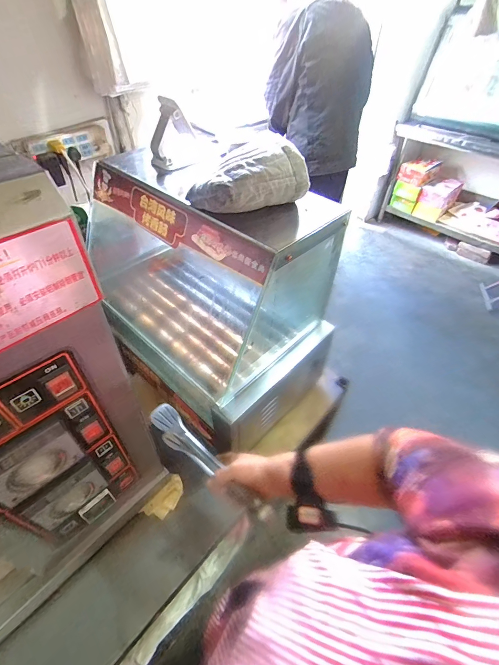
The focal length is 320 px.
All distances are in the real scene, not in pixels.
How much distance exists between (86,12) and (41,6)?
0.142 meters

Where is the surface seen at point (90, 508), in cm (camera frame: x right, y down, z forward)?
(-25.1, 27.8, 50.8)

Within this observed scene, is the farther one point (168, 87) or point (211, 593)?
point (168, 87)

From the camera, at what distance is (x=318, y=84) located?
127.9cm

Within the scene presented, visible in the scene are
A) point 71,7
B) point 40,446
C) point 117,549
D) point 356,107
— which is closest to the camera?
point 40,446

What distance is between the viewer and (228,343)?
0.720 m

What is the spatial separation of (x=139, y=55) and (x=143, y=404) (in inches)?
70.70

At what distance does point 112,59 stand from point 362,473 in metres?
1.086

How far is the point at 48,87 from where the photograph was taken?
2.951 ft

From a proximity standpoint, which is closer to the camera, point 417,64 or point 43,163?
point 43,163

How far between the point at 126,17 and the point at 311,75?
1.014 meters

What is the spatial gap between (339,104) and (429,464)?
148.7 centimetres

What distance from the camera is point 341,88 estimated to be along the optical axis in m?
1.299

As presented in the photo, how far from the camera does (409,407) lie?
5.921 ft

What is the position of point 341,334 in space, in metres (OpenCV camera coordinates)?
(0.574, 0.015, 2.012)

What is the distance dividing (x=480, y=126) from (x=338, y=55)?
1.504 m

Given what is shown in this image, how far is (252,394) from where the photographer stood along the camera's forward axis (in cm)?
62.3

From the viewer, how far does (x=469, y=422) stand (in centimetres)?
172.0

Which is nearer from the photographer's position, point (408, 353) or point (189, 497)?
point (189, 497)

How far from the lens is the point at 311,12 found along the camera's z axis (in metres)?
1.177

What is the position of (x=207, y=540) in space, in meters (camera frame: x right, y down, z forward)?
(-0.082, 0.411, 0.634)

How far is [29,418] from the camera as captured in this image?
13.11 inches

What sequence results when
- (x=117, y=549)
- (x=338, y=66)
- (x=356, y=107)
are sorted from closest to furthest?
(x=117, y=549)
(x=338, y=66)
(x=356, y=107)
